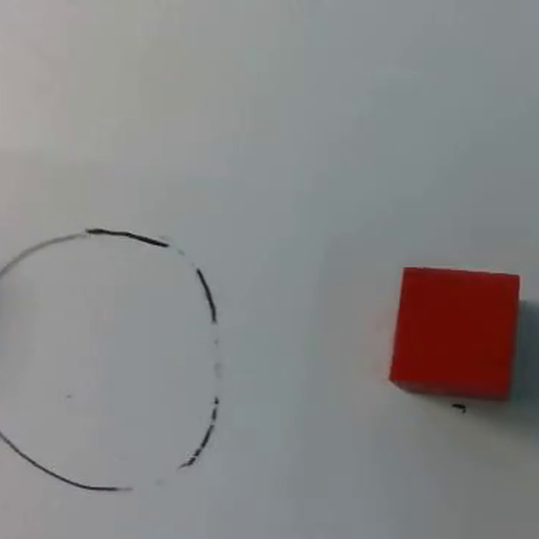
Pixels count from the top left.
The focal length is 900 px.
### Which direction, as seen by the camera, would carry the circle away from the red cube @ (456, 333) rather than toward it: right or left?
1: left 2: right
1

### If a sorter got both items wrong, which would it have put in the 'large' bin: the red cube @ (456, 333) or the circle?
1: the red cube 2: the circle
1

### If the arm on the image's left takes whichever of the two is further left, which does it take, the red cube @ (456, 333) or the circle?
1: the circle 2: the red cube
1

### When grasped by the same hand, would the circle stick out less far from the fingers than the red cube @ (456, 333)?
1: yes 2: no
2

